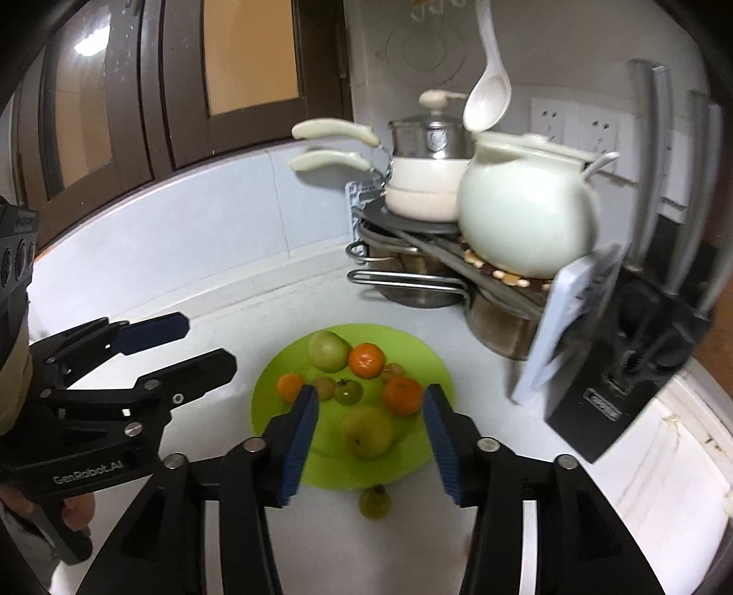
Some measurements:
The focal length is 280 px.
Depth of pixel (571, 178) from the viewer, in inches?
6.6 inches
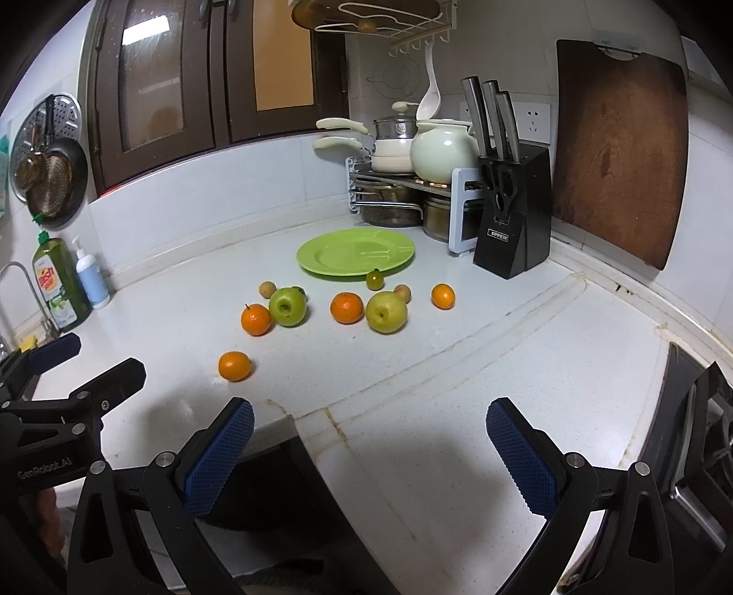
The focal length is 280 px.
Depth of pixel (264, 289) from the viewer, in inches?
16.5 inches
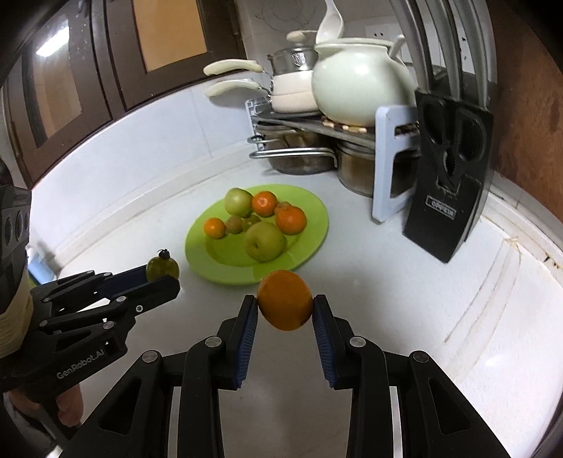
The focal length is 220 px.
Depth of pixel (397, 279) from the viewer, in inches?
9.1 inches
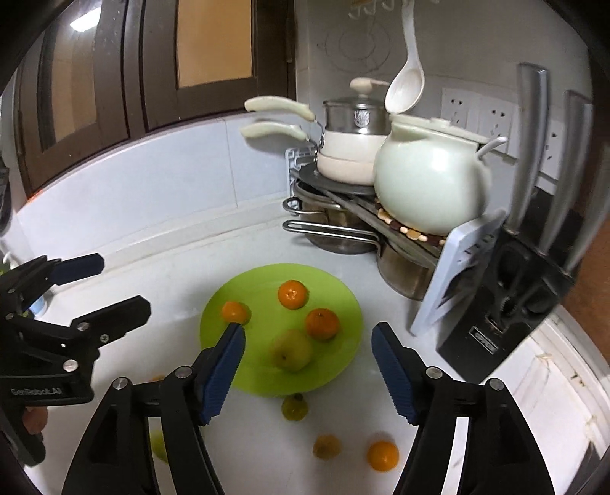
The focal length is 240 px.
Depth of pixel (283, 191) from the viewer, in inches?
21.5 inches
